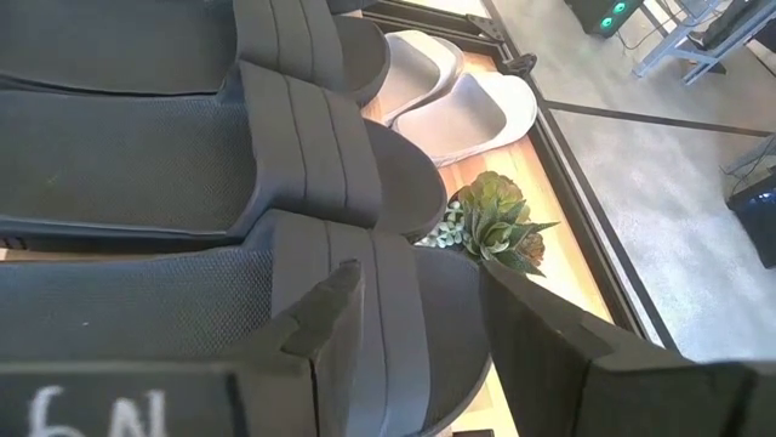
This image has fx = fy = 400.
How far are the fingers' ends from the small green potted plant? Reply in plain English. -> Around 25.6 centimeters to the small green potted plant.
